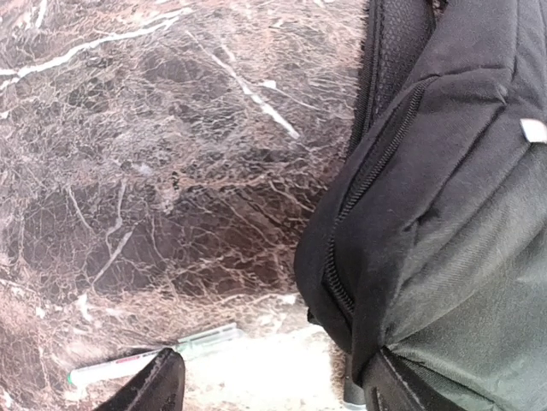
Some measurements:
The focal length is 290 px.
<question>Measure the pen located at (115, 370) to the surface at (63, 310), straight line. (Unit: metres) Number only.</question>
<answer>0.056</answer>
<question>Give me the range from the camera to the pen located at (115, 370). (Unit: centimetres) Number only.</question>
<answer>15.5</answer>
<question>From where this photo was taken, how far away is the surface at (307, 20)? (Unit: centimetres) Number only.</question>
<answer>19.2</answer>
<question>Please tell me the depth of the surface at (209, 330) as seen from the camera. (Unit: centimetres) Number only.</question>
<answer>17.0</answer>
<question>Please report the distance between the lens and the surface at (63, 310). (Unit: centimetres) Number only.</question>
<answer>16.2</answer>
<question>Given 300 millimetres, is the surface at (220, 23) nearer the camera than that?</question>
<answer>yes</answer>
